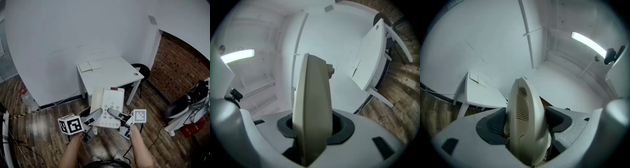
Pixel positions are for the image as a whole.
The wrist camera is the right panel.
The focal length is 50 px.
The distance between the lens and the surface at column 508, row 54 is thirty-eight inches.
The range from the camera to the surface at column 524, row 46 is forty-five inches.
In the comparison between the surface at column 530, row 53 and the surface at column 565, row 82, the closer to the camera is the surface at column 530, row 53.
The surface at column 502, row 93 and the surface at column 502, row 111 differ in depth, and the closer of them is the surface at column 502, row 111.
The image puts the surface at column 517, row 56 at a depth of forty-five inches.
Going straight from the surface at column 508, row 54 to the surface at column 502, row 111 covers forty-six inches.
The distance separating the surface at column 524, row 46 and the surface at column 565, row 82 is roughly eighty-two inches.
